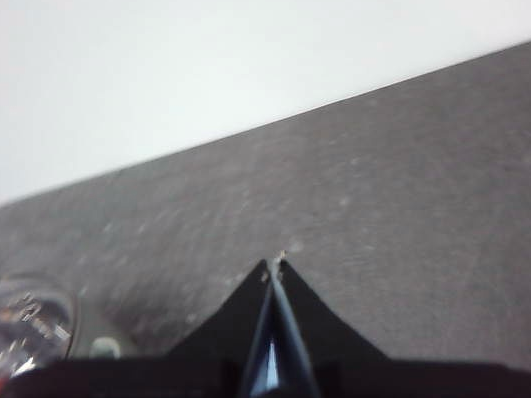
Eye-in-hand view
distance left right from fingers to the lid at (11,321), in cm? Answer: 25.5 centimeters left.
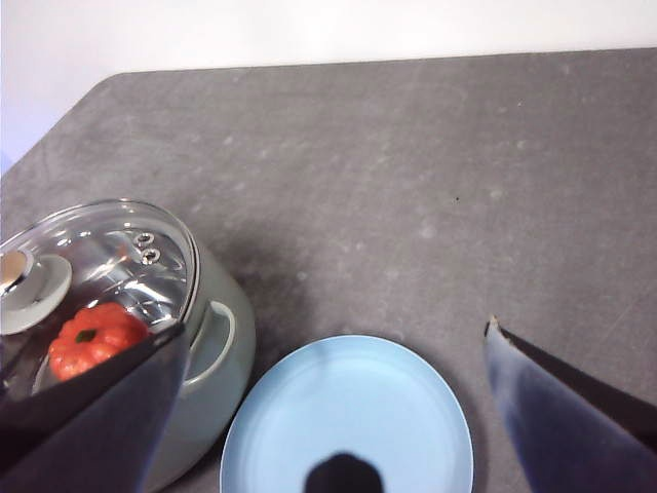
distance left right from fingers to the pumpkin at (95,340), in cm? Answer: 19.7 centimeters left.
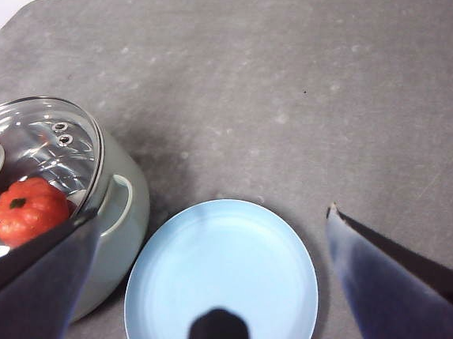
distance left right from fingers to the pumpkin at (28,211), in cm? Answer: 19.3 centimeters left.
